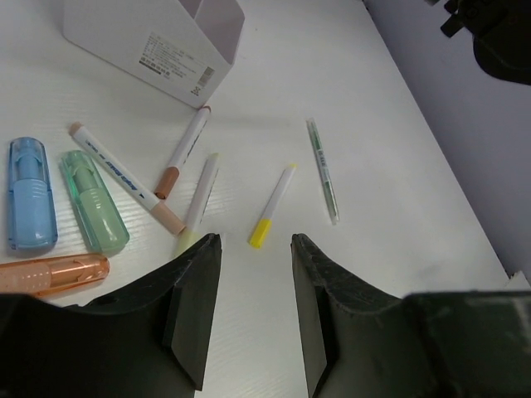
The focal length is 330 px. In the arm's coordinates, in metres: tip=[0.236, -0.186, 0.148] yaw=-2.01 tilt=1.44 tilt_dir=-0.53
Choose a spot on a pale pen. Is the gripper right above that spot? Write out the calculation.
Pale pen: pixel (199, 201)
Spot straight below the gripper: (162, 301)
Offset right in the picture: about 0.017 m
Offset up in the picture: about 0.090 m
Picture right, in the arm's axes = (cos(yaw), sin(yaw)) = (cos(-2.01), sin(-2.01)) = (-0.425, -0.905)
Picture up, in the arm's axes = (-sin(yaw), cos(yaw)) = (0.905, -0.425)
Move = offset right * picture right + offset up * picture up = 0.017 * (-0.425, -0.905) + 0.090 * (0.905, -0.425) = (0.074, -0.054) m
New position = tip + move = (0.236, -0.186) + (0.074, -0.054) = (0.310, -0.240) m
Length of the move = sqrt(0.074^2 + (-0.054)^2) = 0.092 m
Lined up (within 0.02 m)? 0.092 >= 0.02, so no
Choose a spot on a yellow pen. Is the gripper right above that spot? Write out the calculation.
Yellow pen: pixel (272, 206)
Spot straight below the gripper: (162, 301)
Offset right in the picture: about 0.099 m
Offset up in the picture: about 0.112 m
Picture right, in the arm's axes = (cos(yaw), sin(yaw)) = (cos(-2.01), sin(-2.01)) = (-0.425, -0.905)
Picture up, in the arm's axes = (-sin(yaw), cos(yaw)) = (0.905, -0.425)
Move = offset right * picture right + offset up * picture up = 0.099 * (-0.425, -0.905) + 0.112 * (0.905, -0.425) = (0.059, -0.137) m
New position = tip + move = (0.236, -0.186) + (0.059, -0.137) = (0.295, -0.323) m
Length of the move = sqrt(0.059^2 + (-0.137)^2) = 0.149 m
Lined up (within 0.02 m)? 0.149 >= 0.02, so no
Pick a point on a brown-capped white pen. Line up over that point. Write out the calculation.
Brown-capped white pen: pixel (184, 152)
Spot straight below the gripper: (162, 301)
Offset right in the picture: about -0.004 m
Offset up in the picture: about 0.135 m
Picture right, in the arm's axes = (cos(yaw), sin(yaw)) = (cos(-2.01), sin(-2.01)) = (-0.425, -0.905)
Picture up, in the arm's axes = (-sin(yaw), cos(yaw)) = (0.905, -0.425)
Move = offset right * picture right + offset up * picture up = -0.004 * (-0.425, -0.905) + 0.135 * (0.905, -0.425) = (0.124, -0.054) m
New position = tip + move = (0.236, -0.186) + (0.124, -0.054) = (0.360, -0.240) m
Length of the move = sqrt(0.124^2 + (-0.054)^2) = 0.135 m
Lined up before the move (within 0.02 m)? 0.135 >= 0.02, so no
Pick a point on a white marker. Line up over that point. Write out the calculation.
White marker: pixel (124, 177)
Spot straight below the gripper: (162, 301)
Offset right in the picture: about -0.049 m
Offset up in the picture: about 0.092 m
Picture right, in the arm's axes = (cos(yaw), sin(yaw)) = (cos(-2.01), sin(-2.01)) = (-0.425, -0.905)
Picture up, in the arm's axes = (-sin(yaw), cos(yaw)) = (0.905, -0.425)
Move = offset right * picture right + offset up * picture up = -0.049 * (-0.425, -0.905) + 0.092 * (0.905, -0.425) = (0.104, 0.005) m
New position = tip + move = (0.236, -0.186) + (0.104, 0.005) = (0.340, -0.181) m
Length of the move = sqrt(0.104^2 + 0.005^2) = 0.104 m
Lined up before the move (within 0.02 m)? 0.104 >= 0.02, so no
